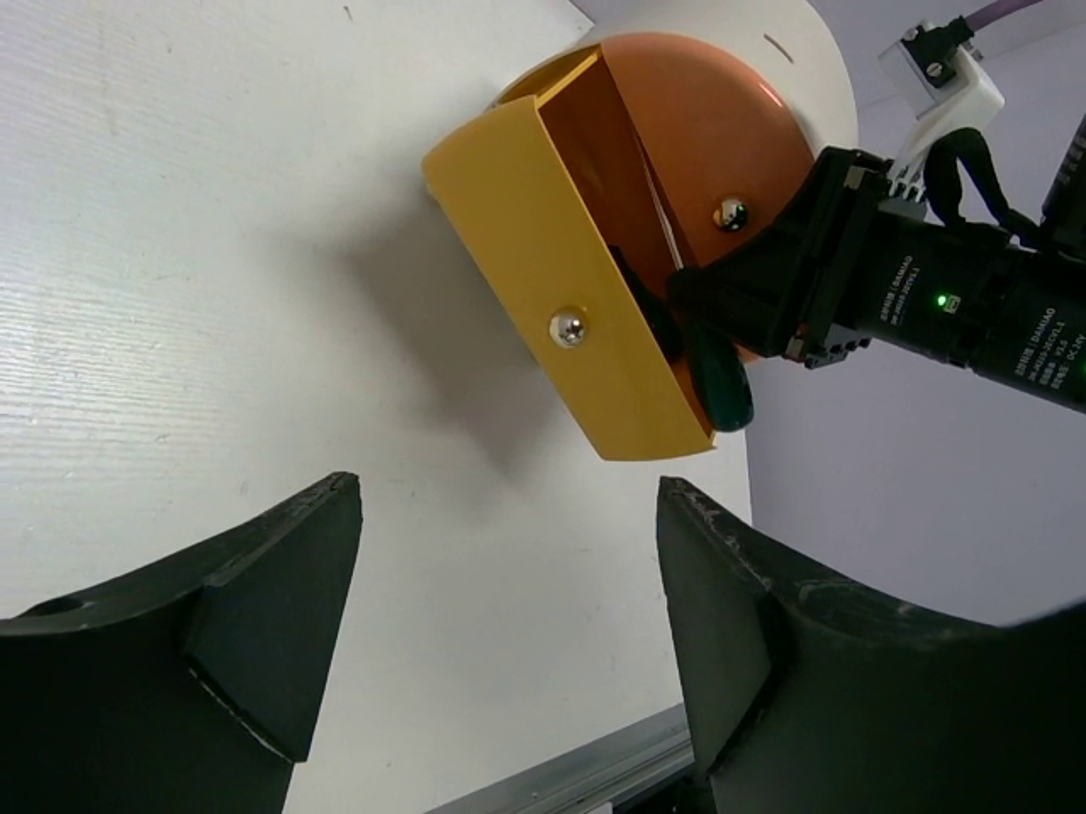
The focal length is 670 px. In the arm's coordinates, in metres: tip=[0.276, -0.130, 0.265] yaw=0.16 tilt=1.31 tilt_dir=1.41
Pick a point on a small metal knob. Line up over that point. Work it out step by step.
Small metal knob: at (567, 323)
Spot straight below the gripper: (106, 541)
Error right in the picture ≈ 0.155 m
Error up in the picture ≈ 0.119 m
Picture right, in the arm's axes = (cos(yaw), sin(yaw)) = (cos(0.16), sin(0.16)) = (0.987, 0.159)
Picture up, in the arm's axes = (-sin(yaw), cos(yaw)) = (-0.159, 0.987)
Move = error right × picture right + error up × picture up = 0.155 × (0.987, 0.159) + 0.119 × (-0.159, 0.987) = (0.134, 0.142) m
Goal = tip + move = (0.276, -0.130) + (0.134, 0.142) = (0.410, 0.012) m
Distance to move = √(0.134² + 0.142²) = 0.195 m
Already lined up (within 0.02 m)? 0.195 ≥ 0.02, so no
